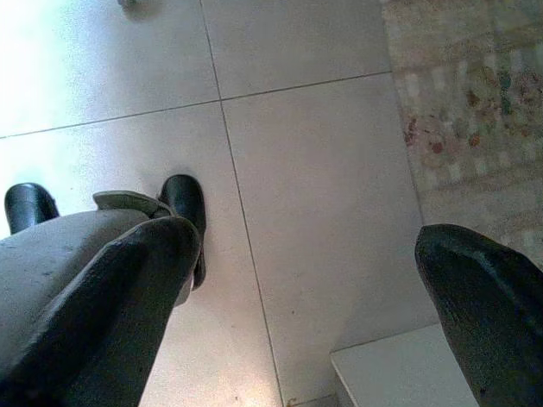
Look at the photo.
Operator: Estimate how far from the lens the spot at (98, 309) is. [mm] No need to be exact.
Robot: 61
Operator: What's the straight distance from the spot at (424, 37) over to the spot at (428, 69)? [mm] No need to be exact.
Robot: 57
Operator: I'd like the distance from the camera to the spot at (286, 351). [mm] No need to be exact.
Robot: 644
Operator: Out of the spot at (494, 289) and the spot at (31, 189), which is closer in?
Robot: spot at (494, 289)
